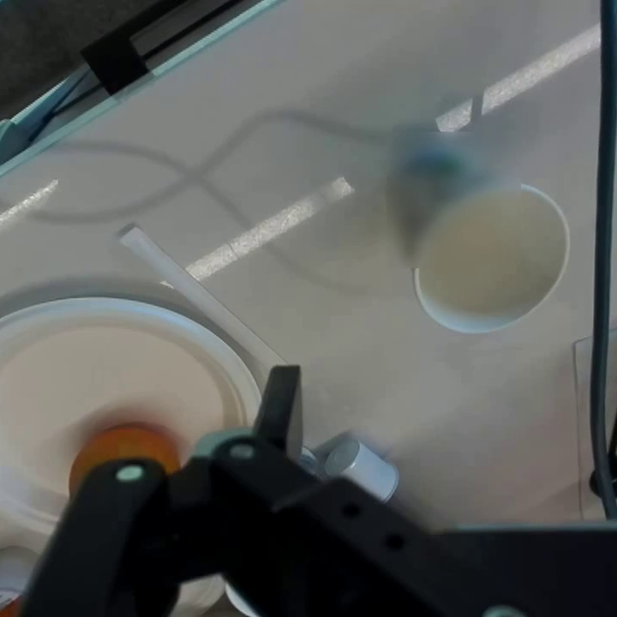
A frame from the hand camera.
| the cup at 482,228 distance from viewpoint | 13 in |
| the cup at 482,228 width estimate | 3 in |
